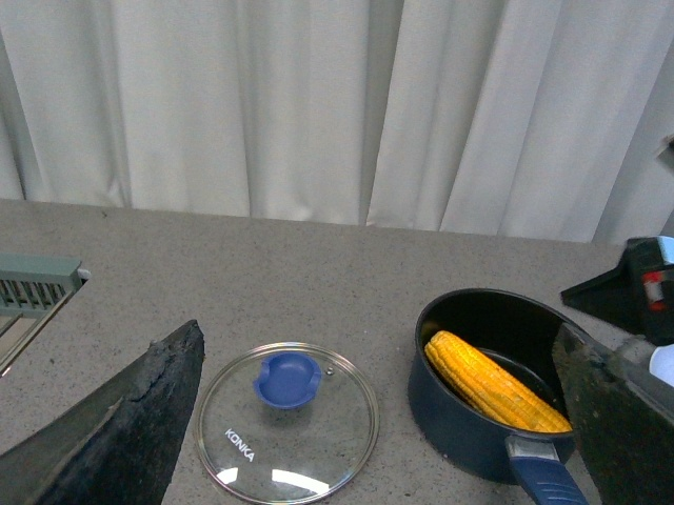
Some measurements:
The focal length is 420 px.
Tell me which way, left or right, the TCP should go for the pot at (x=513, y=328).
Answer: Right.
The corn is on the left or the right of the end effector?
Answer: Right.
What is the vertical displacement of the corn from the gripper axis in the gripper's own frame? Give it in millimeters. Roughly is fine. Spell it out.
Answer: Down: two hundred seventeen millimetres.
